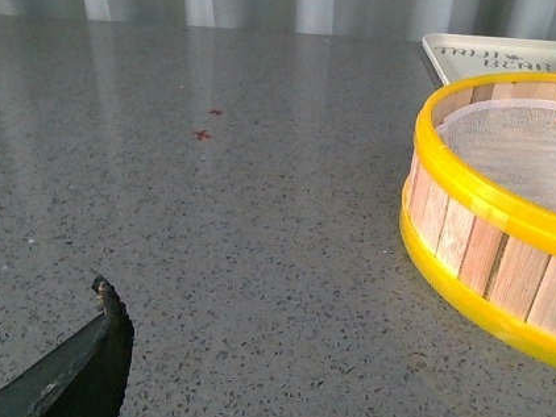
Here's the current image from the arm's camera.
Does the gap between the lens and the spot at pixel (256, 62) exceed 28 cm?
yes
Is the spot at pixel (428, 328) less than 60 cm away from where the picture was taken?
yes
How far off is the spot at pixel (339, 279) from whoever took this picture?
27.1 cm
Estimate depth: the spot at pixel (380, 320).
24.6 cm
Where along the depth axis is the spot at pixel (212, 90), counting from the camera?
51.3 cm
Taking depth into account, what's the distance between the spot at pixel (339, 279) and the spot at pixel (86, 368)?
20.0 cm
